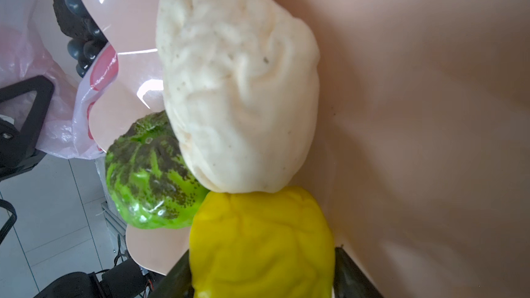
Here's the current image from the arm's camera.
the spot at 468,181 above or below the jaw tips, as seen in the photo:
above
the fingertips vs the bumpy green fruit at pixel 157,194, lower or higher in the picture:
lower
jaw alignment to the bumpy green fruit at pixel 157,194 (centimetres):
4.7 to the left and 2.5 up
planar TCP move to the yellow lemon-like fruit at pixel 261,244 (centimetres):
0.0 to the left and 2.8 up
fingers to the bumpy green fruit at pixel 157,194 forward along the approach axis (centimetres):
1.3
